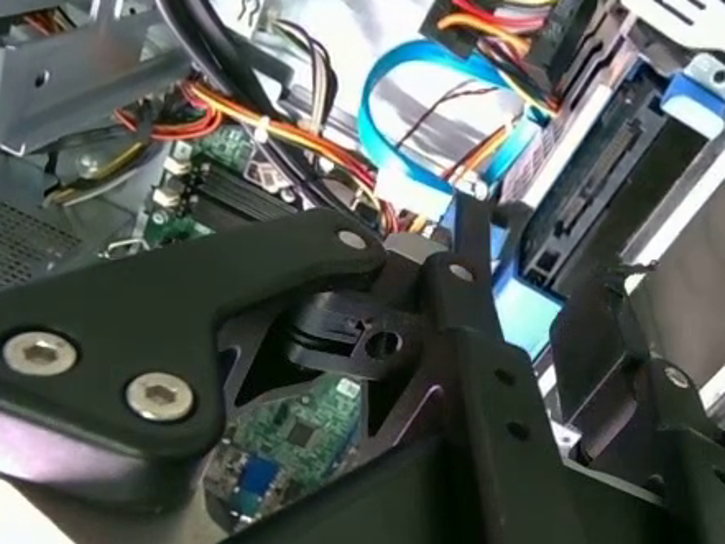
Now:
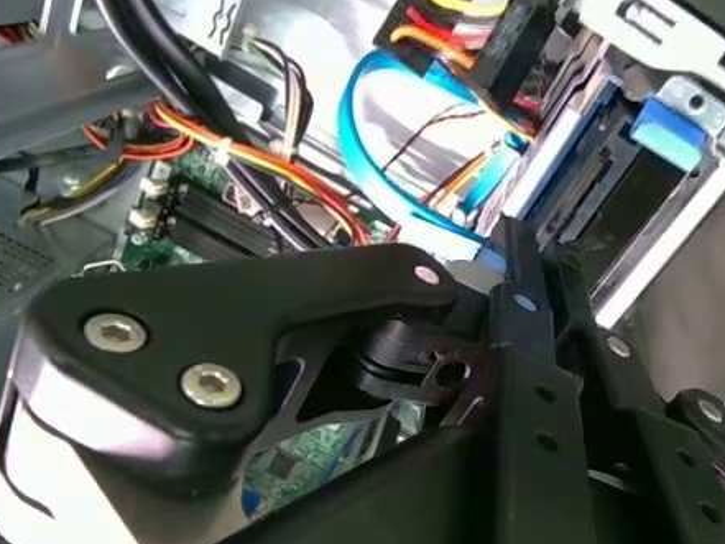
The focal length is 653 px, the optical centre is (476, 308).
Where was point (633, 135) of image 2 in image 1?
[662, 107]
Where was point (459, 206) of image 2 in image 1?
[481, 179]
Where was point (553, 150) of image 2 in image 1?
[585, 123]
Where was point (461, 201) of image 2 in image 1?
[481, 174]
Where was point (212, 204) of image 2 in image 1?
[234, 182]
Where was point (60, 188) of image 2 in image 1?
[79, 169]
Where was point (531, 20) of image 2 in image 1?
[582, 5]
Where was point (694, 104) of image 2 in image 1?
[718, 78]
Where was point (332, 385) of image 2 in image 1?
moved
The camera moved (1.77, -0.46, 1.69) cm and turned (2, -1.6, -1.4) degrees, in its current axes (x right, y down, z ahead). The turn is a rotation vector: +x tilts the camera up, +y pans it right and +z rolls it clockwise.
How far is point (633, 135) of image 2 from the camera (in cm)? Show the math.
Same point in image 1: (662, 107)
Lens distortion: small
With the camera's turn undone = (662, 107) rotated by (-2, 1.6, 1.4) degrees = (685, 135)
Shift in x = 685 - 633 = 52 px
Pixels from centre = 685 - 476 = 209 px
Depth = (focal length * move right - pixels from centre * move ahead) / shift = (653 * 1.77 - 209 * 1.69) / 52 = (1155.81 - 353.21) / 52 = 802.6 / 52 = 15.4 cm
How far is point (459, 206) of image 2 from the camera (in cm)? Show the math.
Same point in image 1: (481, 179)
Lens distortion: small
With the camera's turn undone = (481, 179) rotated by (-2, 1.6, 1.4) degrees = (502, 203)
Shift in x = 502 - 459 = 43 px
Pixels from centre = 502 - 476 = 26 px
Depth = (focal length * move right - pixels from centre * move ahead) / shift = (653 * 1.77 - 26 * 1.69) / 43 = (1155.81 - 43.94) / 43 = 1111.87 / 43 = 25.9 cm
